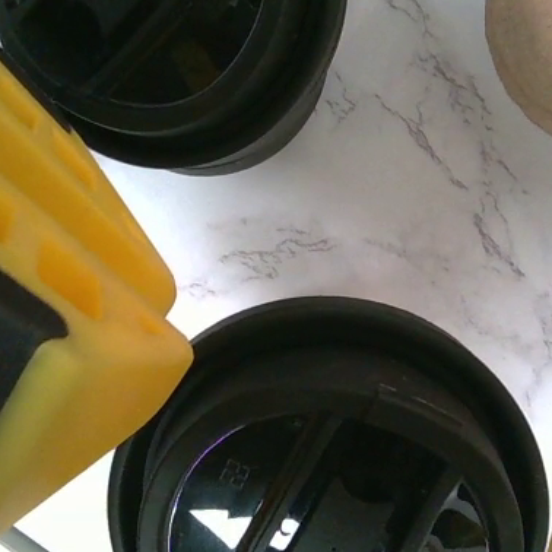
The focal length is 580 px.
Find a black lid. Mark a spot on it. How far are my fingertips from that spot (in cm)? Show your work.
Where the fingertips would meet: pixel (266, 536), depth ≈ 9.3 cm
Black lid: pixel (332, 495), depth ≈ 10.1 cm
Forward = object depth - fingertip depth = 10.1 - 9.3 = 0.8 cm
Right of the fingertips ≈ 1.2 cm
Down from the fingertips ≈ -0.4 cm
Straight-line distance = sqrt(forward^2 + right^2 + down^2) = sqrt(0.8^2 + 1.2^2 + (-0.4)^2) = 1.5 cm
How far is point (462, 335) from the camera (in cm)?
21.8
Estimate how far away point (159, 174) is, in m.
0.214
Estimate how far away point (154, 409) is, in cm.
8.2
